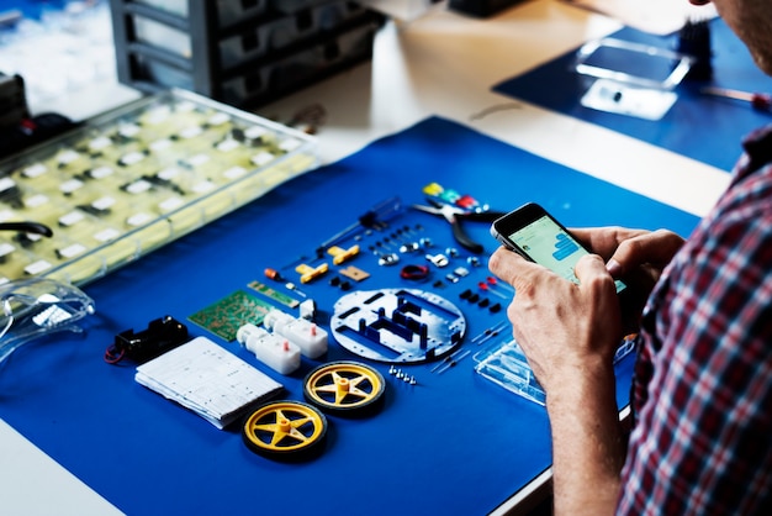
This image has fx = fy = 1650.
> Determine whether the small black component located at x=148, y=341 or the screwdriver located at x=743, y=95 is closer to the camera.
the small black component
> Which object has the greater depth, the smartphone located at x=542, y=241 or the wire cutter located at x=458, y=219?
the wire cutter
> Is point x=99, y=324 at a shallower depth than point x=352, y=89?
yep
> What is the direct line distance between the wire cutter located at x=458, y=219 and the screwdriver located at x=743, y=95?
about 0.47 meters
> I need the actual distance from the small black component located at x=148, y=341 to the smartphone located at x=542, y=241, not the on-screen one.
about 0.33 meters
